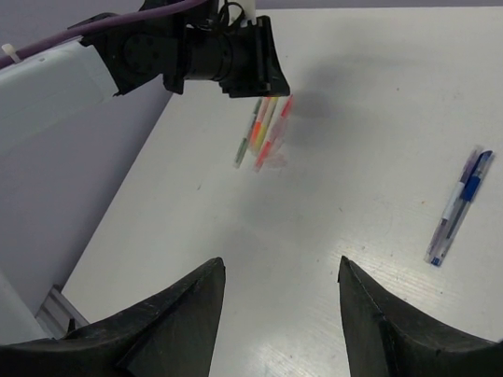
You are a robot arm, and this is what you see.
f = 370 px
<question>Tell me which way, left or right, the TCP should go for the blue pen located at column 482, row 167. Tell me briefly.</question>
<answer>Right, judging by the image.</answer>
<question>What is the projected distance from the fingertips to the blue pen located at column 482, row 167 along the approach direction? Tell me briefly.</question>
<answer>That'd be 9.6 in.</answer>
